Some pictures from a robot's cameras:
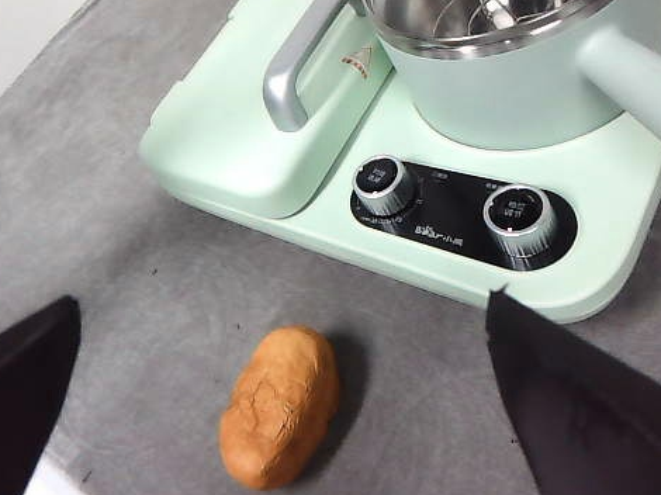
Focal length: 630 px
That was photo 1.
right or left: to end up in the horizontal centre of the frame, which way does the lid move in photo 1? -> Left.
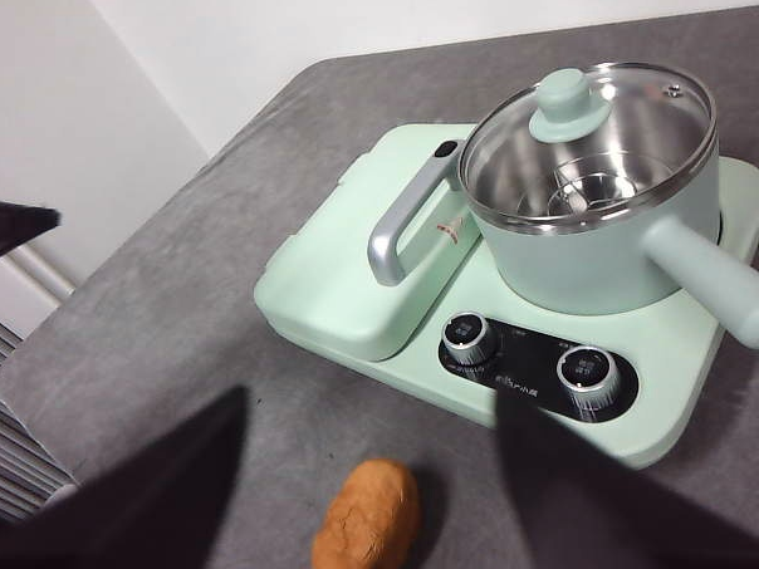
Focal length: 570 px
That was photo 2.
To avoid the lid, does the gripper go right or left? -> Left.
